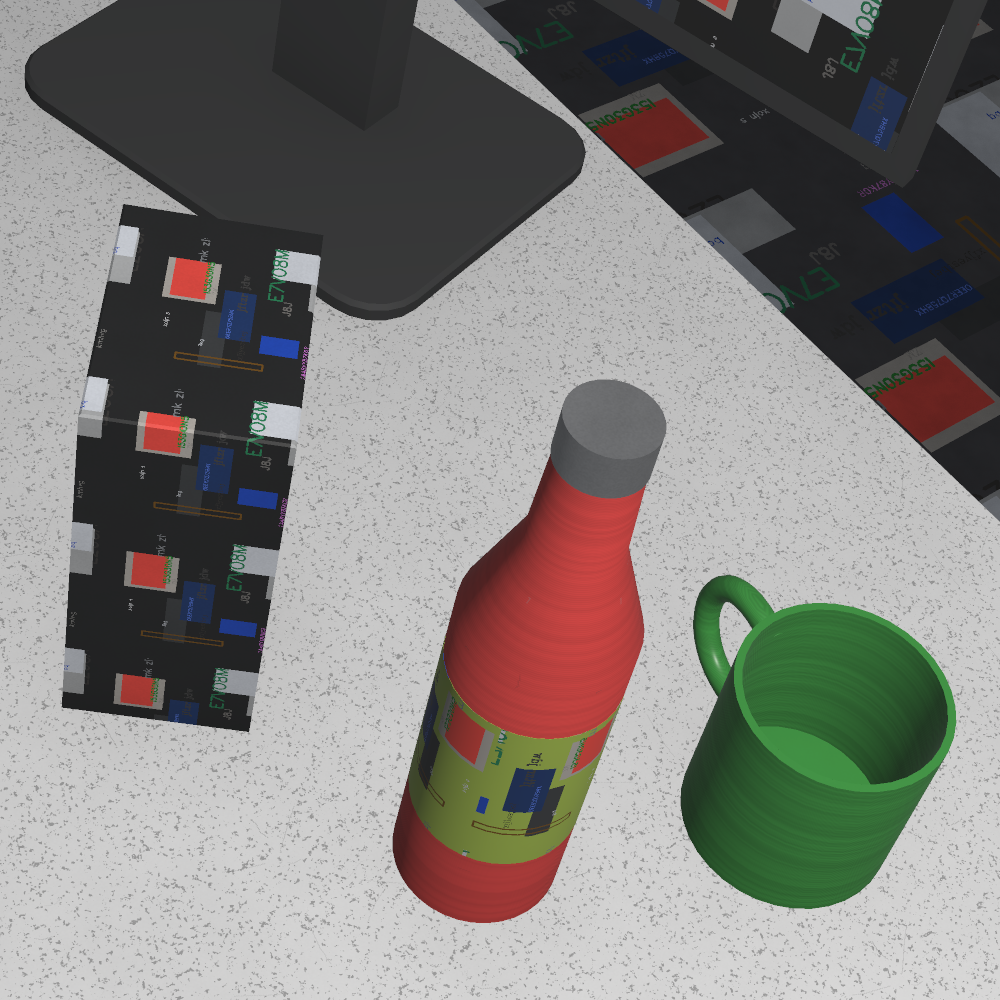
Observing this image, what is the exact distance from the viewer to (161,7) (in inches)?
41.89

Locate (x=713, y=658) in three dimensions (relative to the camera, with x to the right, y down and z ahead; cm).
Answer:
(8.0, 5.9, 85.3)

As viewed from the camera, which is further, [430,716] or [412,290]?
[412,290]

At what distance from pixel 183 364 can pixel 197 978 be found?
206mm

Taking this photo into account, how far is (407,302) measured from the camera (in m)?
0.970

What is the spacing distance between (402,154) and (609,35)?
1227mm

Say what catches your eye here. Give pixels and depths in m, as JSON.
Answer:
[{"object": "box", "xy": [186, 465], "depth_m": 0.715}, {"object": "mug", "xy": [827, 721], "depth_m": 0.857}]

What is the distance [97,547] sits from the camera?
0.748 meters

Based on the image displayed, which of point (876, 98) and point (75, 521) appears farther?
point (876, 98)

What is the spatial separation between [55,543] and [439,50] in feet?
1.130

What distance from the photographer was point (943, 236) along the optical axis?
6.906 ft

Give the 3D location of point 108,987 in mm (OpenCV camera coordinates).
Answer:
(-129, 161, 752)

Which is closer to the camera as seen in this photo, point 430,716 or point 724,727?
point 430,716

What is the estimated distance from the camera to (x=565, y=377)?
970 mm

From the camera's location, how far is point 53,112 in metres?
1.013

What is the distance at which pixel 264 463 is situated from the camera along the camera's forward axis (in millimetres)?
713

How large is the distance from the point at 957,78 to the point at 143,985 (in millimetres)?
1716

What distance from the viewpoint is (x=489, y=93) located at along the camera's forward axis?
1.066m
